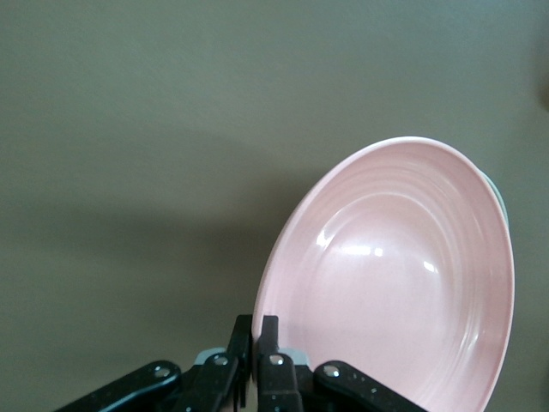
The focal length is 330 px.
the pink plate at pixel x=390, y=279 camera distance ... 19.4 centimeters
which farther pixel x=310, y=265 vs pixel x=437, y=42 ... pixel x=437, y=42
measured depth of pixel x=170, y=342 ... 27.2 centimeters
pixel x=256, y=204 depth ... 27.3 centimeters
